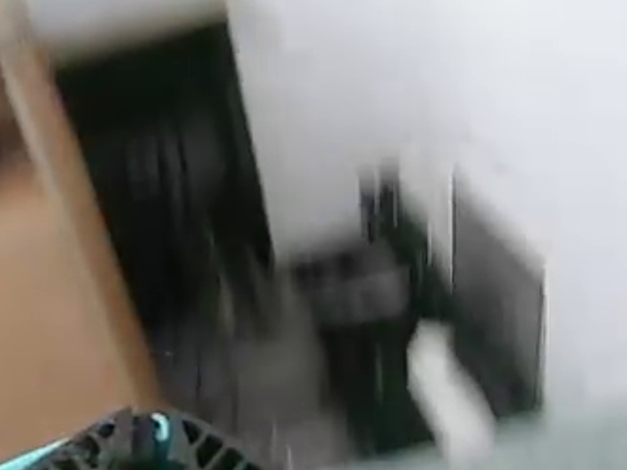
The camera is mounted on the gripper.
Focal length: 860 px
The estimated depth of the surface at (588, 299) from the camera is 87.7cm.
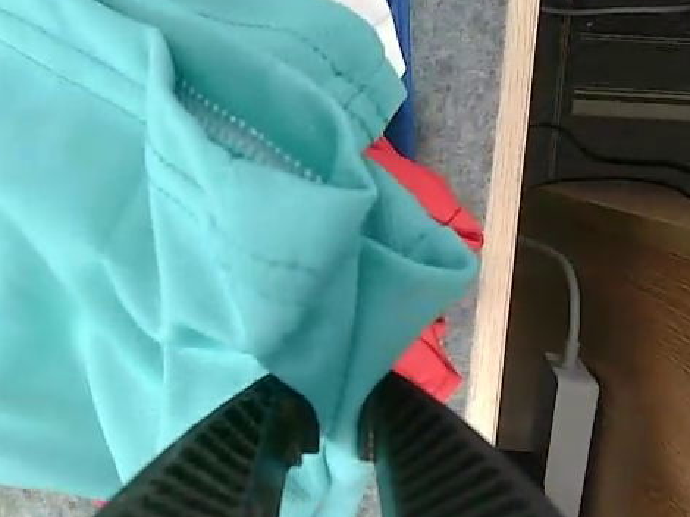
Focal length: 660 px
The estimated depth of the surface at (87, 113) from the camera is 18.3cm.
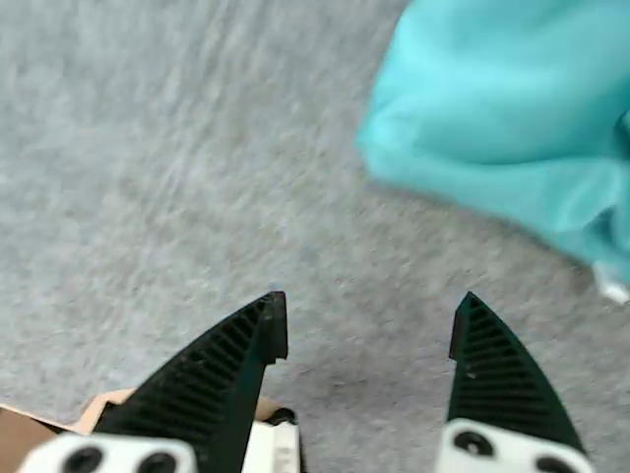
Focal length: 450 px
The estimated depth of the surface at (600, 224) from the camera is 19.1cm.
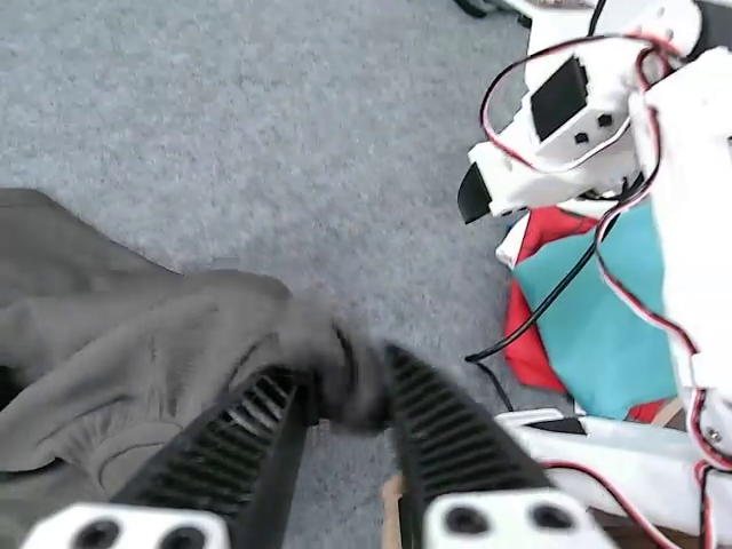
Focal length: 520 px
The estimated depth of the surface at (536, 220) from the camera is 44.6cm.
